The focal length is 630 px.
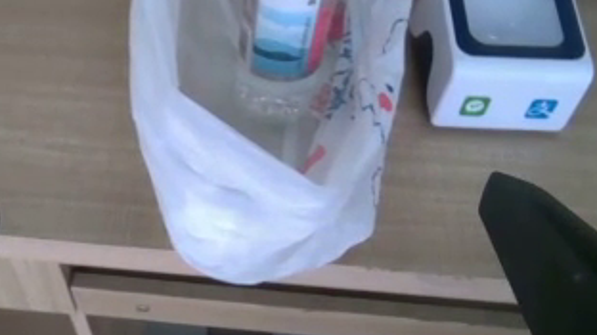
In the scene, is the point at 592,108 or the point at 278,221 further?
the point at 592,108

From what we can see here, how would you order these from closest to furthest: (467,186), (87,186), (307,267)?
1. (307,267)
2. (87,186)
3. (467,186)

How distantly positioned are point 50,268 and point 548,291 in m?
0.376

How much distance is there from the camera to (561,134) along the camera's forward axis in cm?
48.1

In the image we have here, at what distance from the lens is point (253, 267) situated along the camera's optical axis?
32.3cm

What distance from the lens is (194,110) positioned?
28.8 cm

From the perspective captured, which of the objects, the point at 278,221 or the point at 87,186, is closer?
the point at 278,221

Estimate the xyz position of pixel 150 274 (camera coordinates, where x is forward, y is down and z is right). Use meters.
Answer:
(0.451, 0.079, -0.109)

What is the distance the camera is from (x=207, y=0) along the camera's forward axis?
493 mm

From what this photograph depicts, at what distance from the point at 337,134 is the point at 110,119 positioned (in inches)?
6.28

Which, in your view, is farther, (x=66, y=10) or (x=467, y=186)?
(x=66, y=10)

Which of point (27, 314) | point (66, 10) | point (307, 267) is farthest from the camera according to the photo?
point (27, 314)

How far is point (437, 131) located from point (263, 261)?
19.4 centimetres

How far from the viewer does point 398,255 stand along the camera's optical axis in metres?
0.394

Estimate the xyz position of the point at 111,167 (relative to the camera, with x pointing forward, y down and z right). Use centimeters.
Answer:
(40.2, 0.0, -12.2)

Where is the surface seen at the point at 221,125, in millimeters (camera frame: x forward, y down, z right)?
(287, -18, -36)

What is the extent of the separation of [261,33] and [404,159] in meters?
0.131

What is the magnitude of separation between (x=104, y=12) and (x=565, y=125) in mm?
341

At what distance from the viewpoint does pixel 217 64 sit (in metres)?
0.461

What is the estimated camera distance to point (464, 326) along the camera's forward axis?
1.593 feet

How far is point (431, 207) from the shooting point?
0.422 metres

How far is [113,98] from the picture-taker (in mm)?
440

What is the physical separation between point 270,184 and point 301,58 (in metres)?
0.129
